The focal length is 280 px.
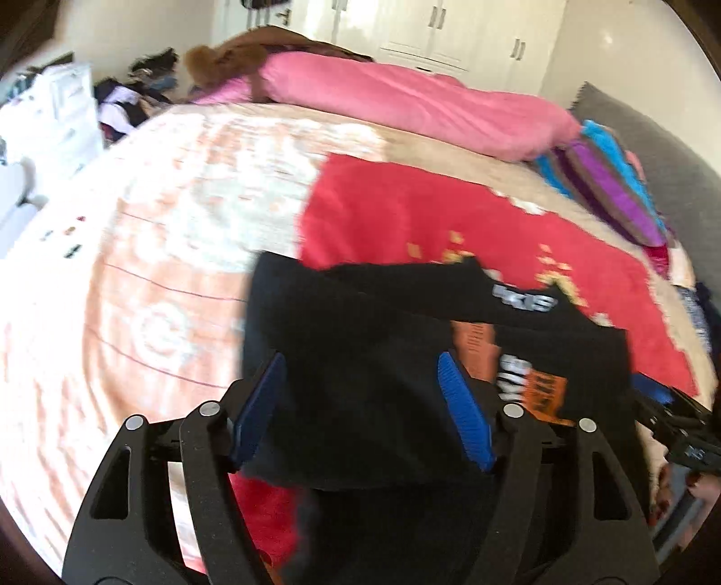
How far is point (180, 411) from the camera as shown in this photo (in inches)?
6.25

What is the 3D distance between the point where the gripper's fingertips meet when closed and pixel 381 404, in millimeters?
42

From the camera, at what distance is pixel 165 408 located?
0.512ft

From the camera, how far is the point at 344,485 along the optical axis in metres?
0.12

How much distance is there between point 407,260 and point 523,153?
656 millimetres

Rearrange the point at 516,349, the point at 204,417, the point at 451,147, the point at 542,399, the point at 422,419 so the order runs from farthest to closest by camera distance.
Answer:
the point at 451,147 → the point at 516,349 → the point at 542,399 → the point at 422,419 → the point at 204,417

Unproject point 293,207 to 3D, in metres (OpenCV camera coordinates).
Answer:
(-0.082, -0.099, 0.327)

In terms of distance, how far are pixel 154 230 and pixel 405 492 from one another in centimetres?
36.0

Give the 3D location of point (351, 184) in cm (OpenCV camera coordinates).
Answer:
(-1.1, -12.9, 33.3)

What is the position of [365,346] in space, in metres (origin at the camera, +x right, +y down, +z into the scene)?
(0.003, 0.038, 0.174)

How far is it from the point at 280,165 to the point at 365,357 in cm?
35.3

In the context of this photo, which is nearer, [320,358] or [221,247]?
[320,358]

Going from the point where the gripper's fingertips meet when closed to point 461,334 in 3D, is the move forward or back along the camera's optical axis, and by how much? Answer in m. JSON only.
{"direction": "forward", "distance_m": 0.092}

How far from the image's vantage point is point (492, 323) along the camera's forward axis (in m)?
0.24

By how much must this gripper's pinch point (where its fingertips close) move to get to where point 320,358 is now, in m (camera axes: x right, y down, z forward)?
(-0.023, 0.008, 0.029)

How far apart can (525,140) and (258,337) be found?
812mm

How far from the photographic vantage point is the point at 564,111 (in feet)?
1.88

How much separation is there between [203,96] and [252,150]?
1.767 feet

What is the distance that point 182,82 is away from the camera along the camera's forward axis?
1.36m

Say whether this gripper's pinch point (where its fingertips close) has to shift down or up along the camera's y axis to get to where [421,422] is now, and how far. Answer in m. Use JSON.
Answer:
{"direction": "down", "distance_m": 0.046}

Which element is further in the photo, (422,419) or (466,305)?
(466,305)

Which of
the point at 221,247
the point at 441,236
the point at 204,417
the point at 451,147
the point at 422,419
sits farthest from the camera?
the point at 451,147

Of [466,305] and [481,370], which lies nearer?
[481,370]

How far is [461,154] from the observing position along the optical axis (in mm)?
598

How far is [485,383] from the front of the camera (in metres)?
0.09

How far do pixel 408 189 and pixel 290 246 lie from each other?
0.18 meters

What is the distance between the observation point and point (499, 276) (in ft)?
1.01
